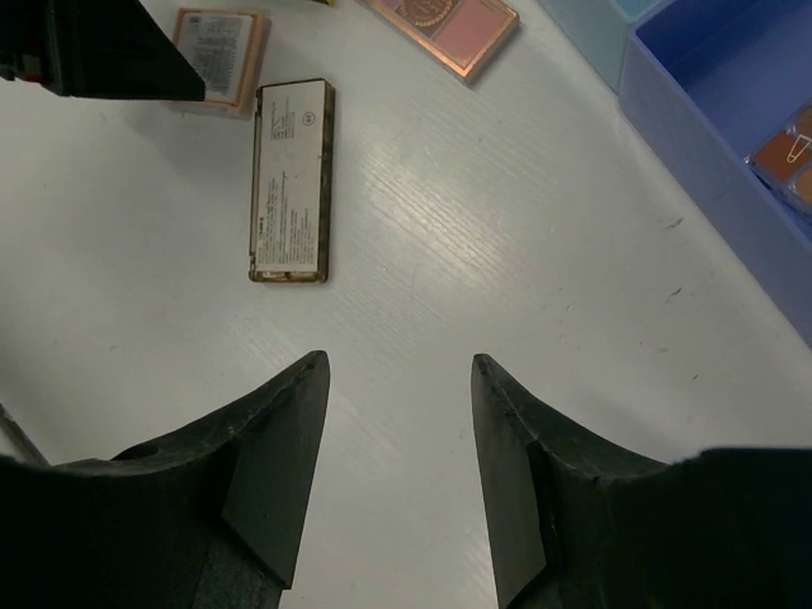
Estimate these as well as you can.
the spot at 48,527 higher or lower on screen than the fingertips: lower
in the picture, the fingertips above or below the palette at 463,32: below
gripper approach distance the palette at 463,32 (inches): 8.8
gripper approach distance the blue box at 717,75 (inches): 6.6
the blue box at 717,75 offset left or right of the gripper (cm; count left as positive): -15.7
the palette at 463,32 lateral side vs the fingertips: right
